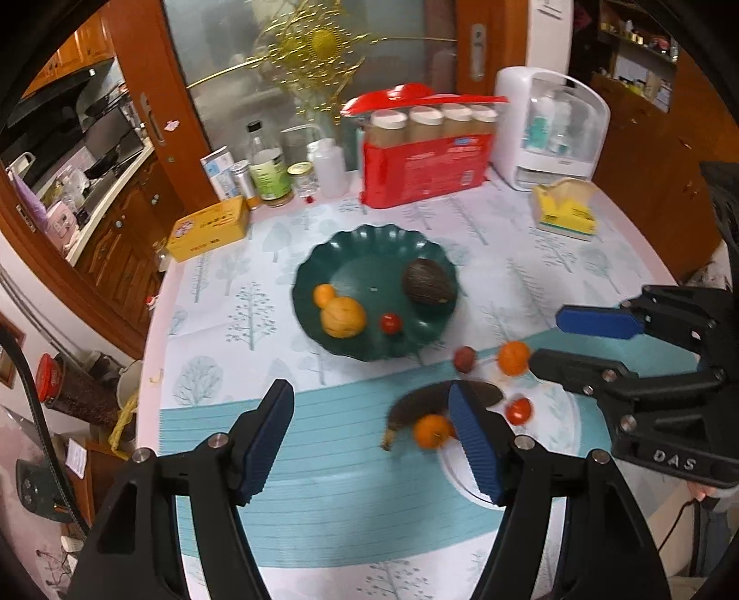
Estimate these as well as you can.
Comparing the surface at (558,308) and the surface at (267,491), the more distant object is the surface at (558,308).
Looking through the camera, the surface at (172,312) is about 436 millimetres away.
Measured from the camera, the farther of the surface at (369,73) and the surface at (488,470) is the surface at (369,73).
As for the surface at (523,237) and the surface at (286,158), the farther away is the surface at (286,158).
